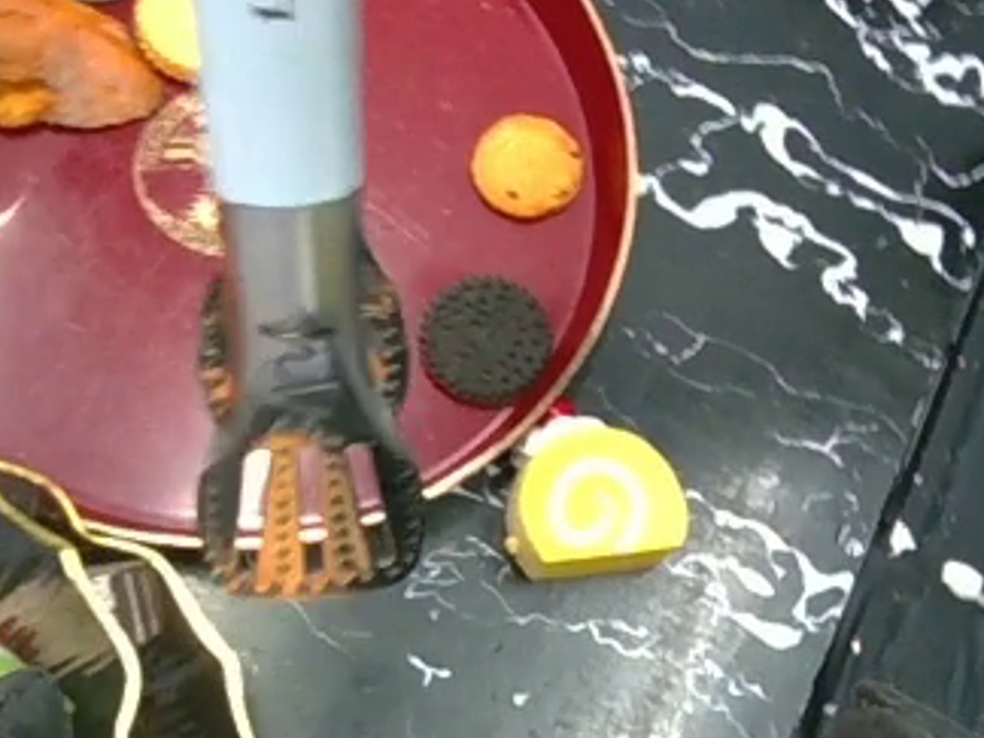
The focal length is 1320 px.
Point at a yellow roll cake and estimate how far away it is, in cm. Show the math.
Location: (596, 496)
Opposite edges: (508, 498), (684, 498)
Size in the image = 684 - 508 = 176 px
Real size: about 6.2 cm
Depth = focal length * real size / size in the image = 1320 * 6.2 / 176 = 46.5 cm
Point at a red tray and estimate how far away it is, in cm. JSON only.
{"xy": [53, 314], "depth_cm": 47.6}
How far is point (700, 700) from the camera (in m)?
0.48
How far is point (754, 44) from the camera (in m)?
0.54
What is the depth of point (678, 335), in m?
0.51
